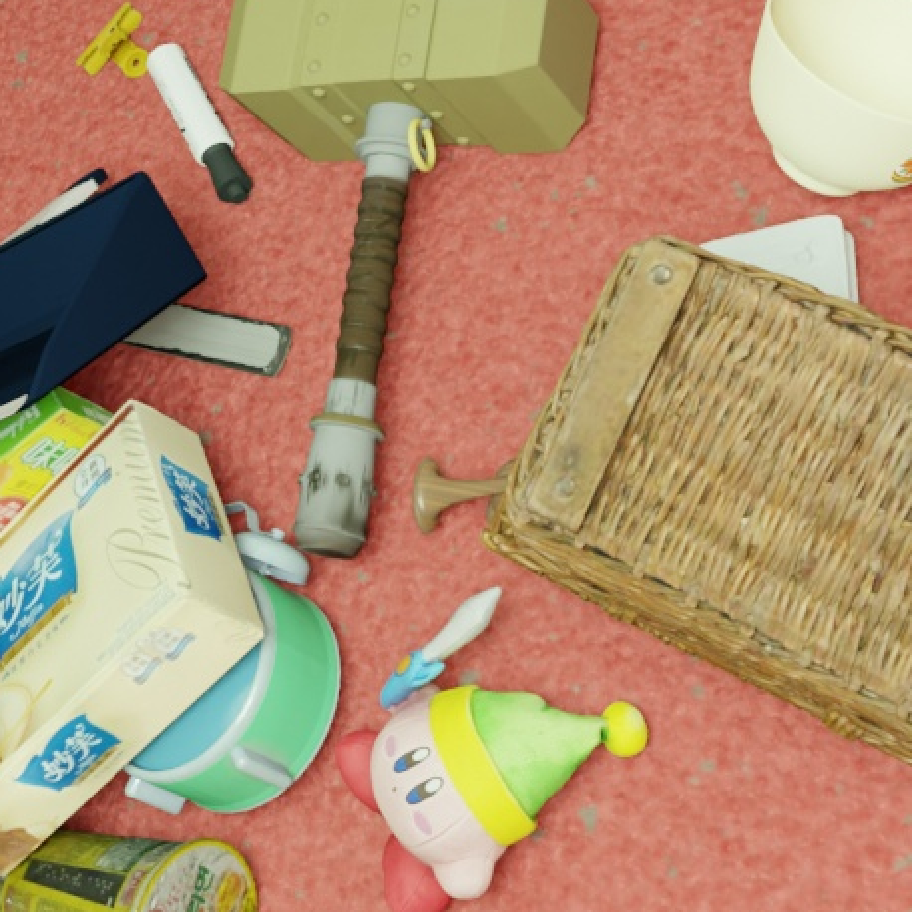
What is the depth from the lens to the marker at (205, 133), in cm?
112.0
